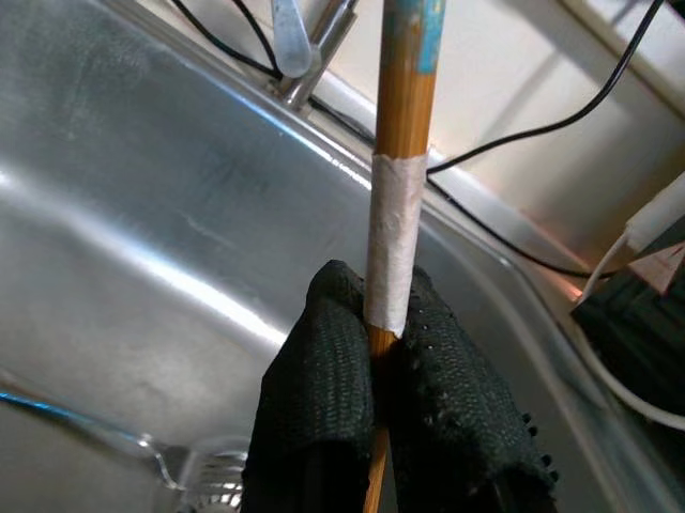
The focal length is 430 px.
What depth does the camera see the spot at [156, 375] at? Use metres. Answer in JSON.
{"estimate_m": 0.307}

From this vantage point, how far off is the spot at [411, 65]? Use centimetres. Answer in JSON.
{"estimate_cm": 5.6}

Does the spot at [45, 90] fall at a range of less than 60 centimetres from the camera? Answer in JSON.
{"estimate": true}

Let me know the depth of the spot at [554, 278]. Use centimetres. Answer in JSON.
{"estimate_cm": 45.1}

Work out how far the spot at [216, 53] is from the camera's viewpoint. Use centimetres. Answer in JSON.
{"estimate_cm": 36.6}

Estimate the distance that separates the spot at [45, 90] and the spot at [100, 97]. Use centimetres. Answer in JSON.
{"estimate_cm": 3.5}

